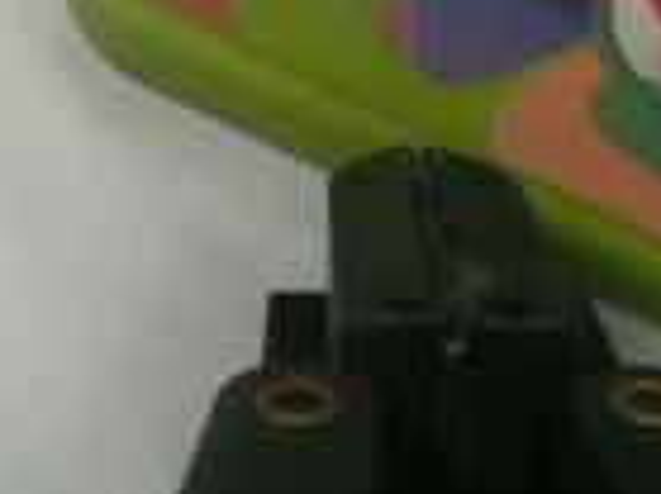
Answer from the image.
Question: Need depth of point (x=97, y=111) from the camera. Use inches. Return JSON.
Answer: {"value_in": 4.7}

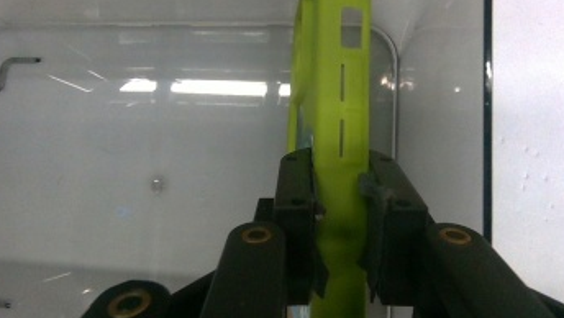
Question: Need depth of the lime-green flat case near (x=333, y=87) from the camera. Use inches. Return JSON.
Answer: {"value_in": 3.5}

